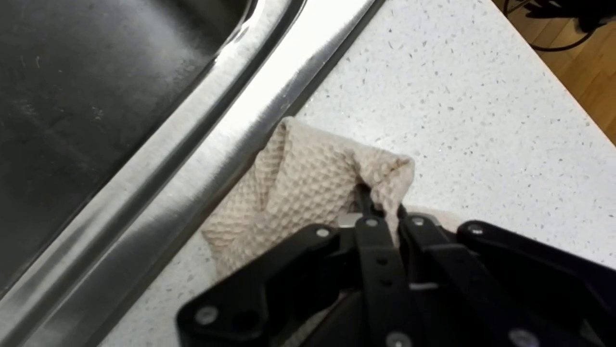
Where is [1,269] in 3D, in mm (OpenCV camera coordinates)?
(-231, 71, 264)

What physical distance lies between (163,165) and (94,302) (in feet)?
0.251

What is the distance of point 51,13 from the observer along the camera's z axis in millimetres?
272

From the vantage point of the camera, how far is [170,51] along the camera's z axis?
29.3 cm

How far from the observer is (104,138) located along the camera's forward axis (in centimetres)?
28.9

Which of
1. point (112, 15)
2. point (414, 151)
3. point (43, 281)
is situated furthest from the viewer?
point (112, 15)

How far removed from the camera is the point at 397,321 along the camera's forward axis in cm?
7.4

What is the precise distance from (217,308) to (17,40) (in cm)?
30.4

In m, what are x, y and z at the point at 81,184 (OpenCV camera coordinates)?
(-0.186, 0.009, 0.286)

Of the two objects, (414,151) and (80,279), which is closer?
(80,279)

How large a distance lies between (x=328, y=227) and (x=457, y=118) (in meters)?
0.143

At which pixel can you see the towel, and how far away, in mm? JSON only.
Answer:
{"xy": [308, 178], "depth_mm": 172}

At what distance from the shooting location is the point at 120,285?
0.180 metres

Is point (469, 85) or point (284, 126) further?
point (469, 85)

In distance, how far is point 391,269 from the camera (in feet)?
0.310

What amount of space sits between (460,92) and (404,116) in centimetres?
4.2

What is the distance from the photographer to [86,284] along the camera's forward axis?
0.177 metres

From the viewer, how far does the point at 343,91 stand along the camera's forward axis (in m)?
0.206
